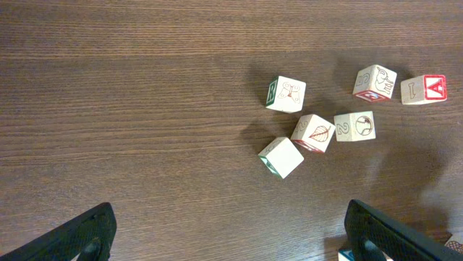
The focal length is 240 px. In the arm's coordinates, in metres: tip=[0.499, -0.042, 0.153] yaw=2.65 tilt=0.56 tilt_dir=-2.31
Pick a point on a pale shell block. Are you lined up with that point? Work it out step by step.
Pale shell block: pixel (314, 130)
Where the gripper would land: (208, 174)
Offset right in the image ≈ 0.106 m
Offset up in the image ≈ 0.046 m
Image right, in the arm's axes = (cos(yaw), sin(yaw)) = (cos(2.65), sin(2.65)) = (-0.882, 0.472)
Image up, in the arm's axes = (-sin(yaw), cos(yaw)) = (-0.472, -0.882)
Move = offset right × image right + offset up × image up = 0.106 × (-0.882, 0.472) + 0.046 × (-0.472, -0.882) = (-0.115, 0.009) m
Goal = tip + move = (0.499, -0.042) + (-0.115, 0.009) = (0.384, -0.033) m
Length of the move = √((-0.115)² + 0.009²) = 0.115 m
Lined up (within 0.02 m)? 0.115 ≥ 0.02, so no
